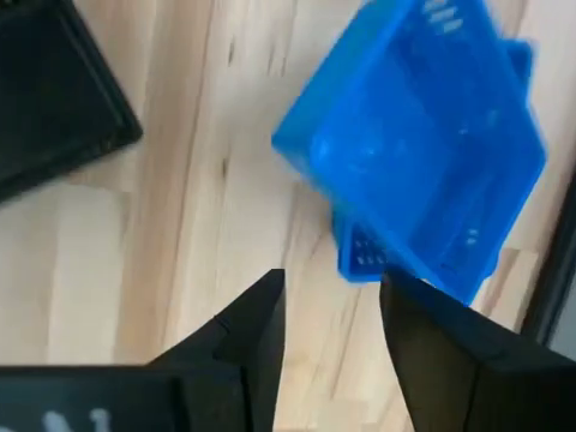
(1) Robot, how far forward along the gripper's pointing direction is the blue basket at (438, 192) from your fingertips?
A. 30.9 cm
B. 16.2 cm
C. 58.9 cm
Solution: B
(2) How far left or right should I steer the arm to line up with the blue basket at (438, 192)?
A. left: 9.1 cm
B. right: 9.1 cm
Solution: B
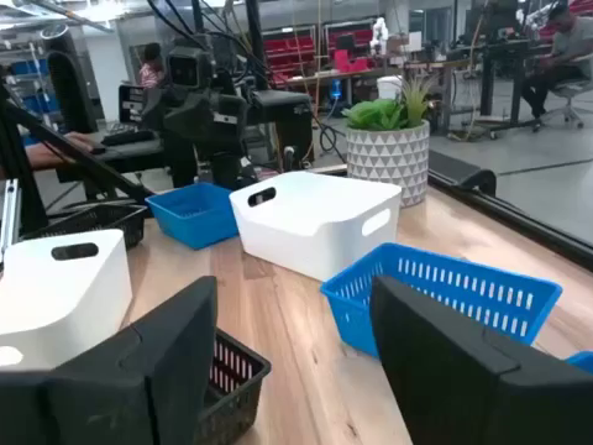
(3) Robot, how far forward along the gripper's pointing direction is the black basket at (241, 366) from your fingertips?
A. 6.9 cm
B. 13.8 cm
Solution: B
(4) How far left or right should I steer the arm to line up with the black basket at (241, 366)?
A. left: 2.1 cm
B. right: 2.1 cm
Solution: A
